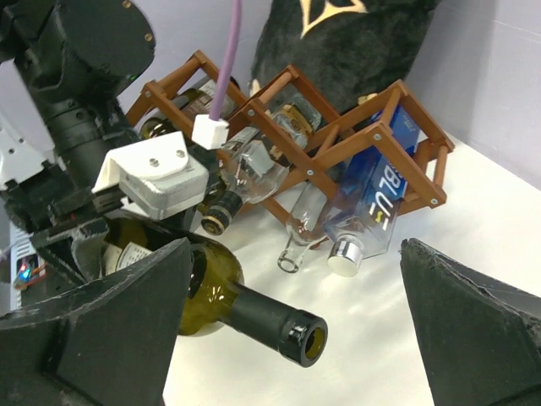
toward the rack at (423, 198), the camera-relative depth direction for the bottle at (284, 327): farther
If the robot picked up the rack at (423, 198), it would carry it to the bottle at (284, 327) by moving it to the left in the frame.
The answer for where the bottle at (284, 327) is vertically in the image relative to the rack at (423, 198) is down.
